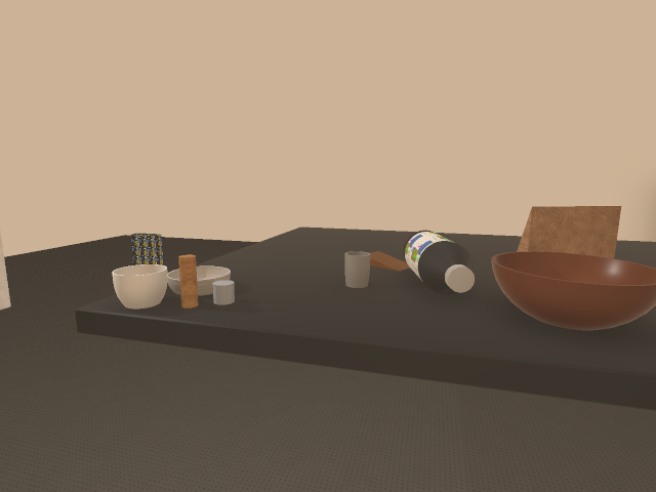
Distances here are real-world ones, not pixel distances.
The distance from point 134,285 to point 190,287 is 5.6 centimeters.
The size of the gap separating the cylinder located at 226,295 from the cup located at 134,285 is 5.2 centimeters.
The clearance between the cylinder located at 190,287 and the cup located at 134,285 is 1.9 centimeters.
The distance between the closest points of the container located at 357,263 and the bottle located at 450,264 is 6.0 centimeters.
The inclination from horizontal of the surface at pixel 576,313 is 55 degrees.
